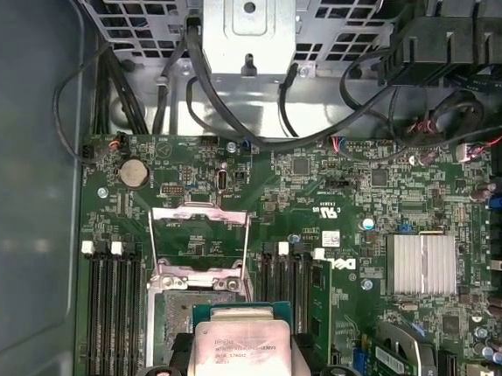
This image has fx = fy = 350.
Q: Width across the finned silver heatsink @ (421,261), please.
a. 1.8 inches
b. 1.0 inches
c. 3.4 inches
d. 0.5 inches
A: a
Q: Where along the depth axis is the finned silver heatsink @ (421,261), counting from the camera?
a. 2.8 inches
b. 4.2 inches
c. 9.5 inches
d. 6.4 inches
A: c
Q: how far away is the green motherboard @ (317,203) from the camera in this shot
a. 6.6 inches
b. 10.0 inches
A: b
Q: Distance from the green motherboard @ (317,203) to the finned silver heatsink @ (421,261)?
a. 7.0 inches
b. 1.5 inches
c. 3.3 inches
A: c
